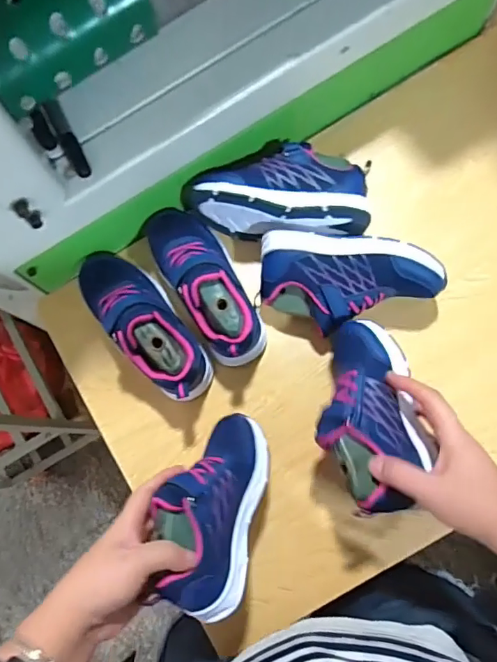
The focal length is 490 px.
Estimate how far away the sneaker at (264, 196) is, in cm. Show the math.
Edge pixels: (181, 194), (367, 188)
Actual size parallel to the image plane ~ 21.1 cm
Apparent size = sqrt((367 - 181)**2 + (194 - 188)**2) = 186 px
Distance from the camera = focal length * actual size / apparent size = 490 * 21.1 / 186 = 55.6 cm
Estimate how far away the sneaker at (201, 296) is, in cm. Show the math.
Edge pixels: (159, 210), (256, 359)
Actual size parallel to the image plane ~ 19.3 cm
Apparent size = sqrt((256 - 159)**2 + (359 - 210)**2) = 178 px
Distance from the camera = focal length * actual size / apparent size = 490 * 19.3 / 178 = 53.1 cm
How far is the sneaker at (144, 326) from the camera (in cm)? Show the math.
Edge pixels: (92, 254), (198, 397)
Actual size parallel to the image plane ~ 19.9 cm
Apparent size = sqrt((198 - 92)**2 + (397 - 254)**2) = 178 px
Distance from the camera = focal length * actual size / apparent size = 490 * 19.9 / 178 = 54.8 cm
